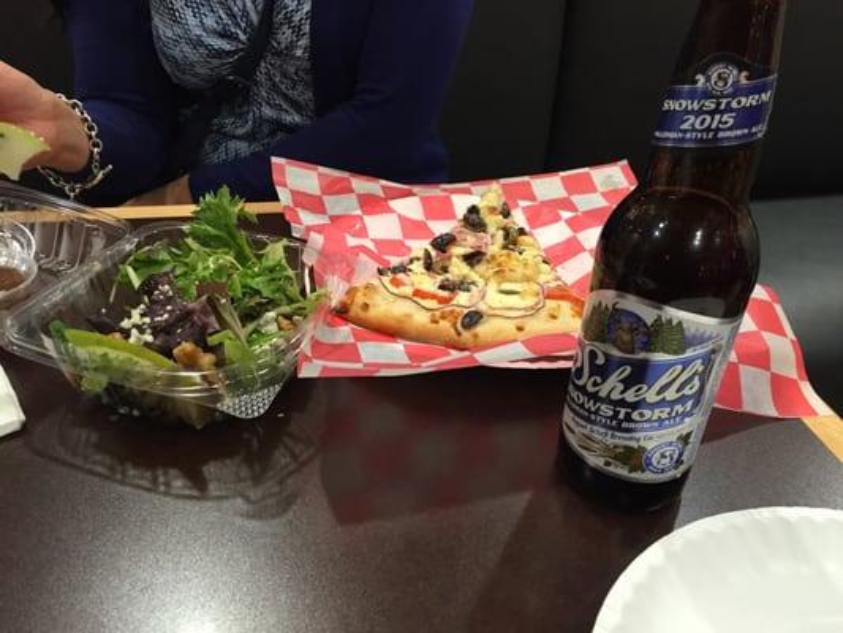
(1) So which is larger, the pizza crust at pixel (448,320) or else the red and white checkered paper at pixel (567,244)?
Solution: the red and white checkered paper
(2) Would a 12 centimeters slot accommodate the silver bracelet at pixel (94,155) widthwise? Reply YES or NO.
Solution: YES
